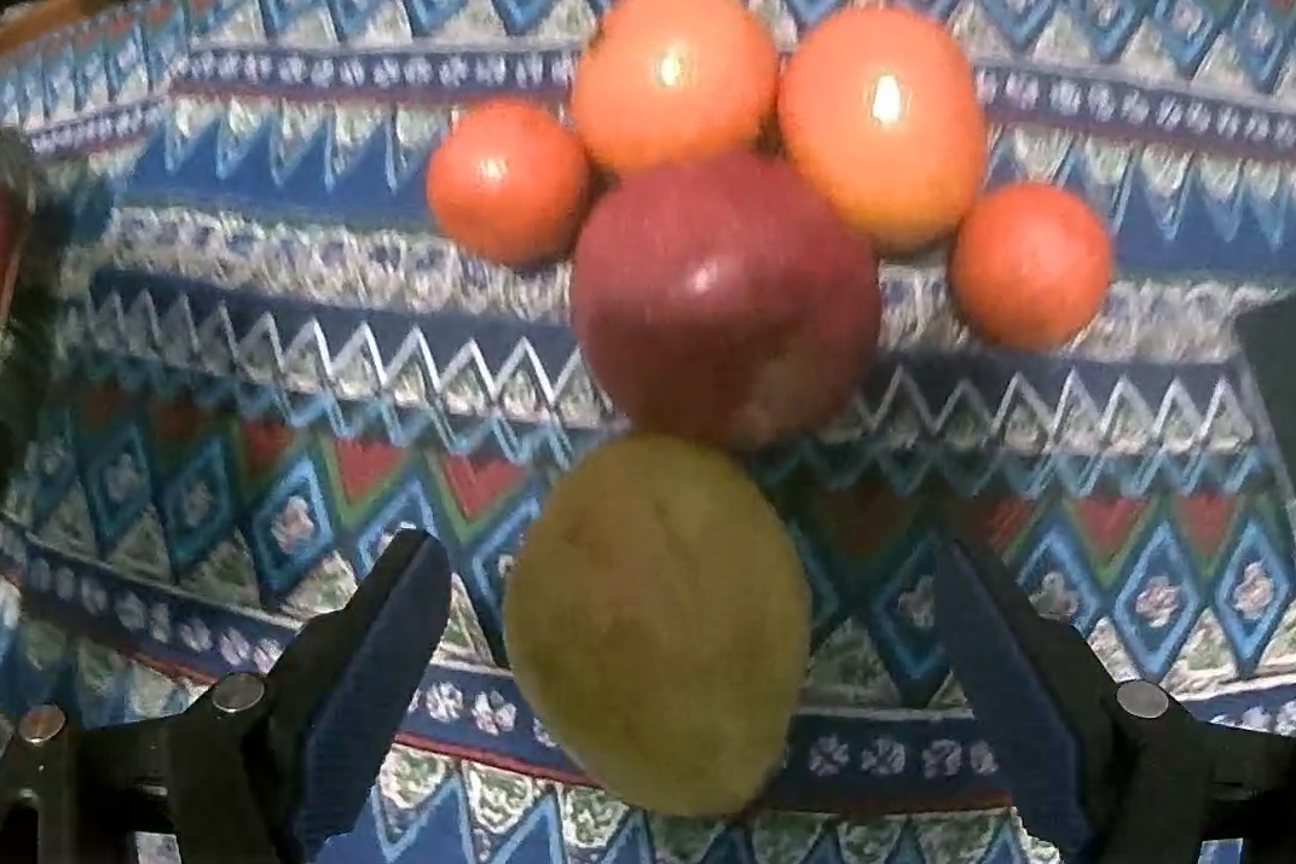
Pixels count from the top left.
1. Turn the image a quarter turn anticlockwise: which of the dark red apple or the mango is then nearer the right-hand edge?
the mango
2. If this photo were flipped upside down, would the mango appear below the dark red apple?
no
